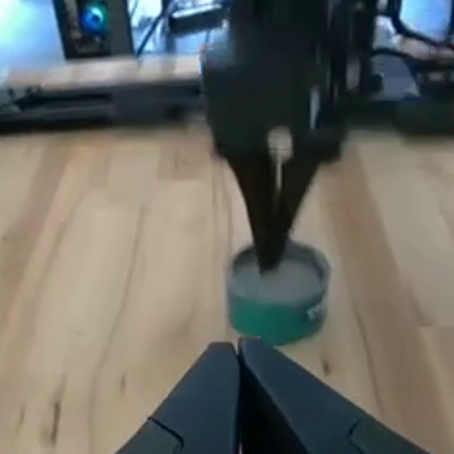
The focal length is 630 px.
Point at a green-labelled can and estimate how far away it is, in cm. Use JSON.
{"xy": [277, 300], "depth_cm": 37.0}
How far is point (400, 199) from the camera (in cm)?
48.7
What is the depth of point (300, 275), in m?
0.384
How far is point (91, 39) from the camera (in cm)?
246.3
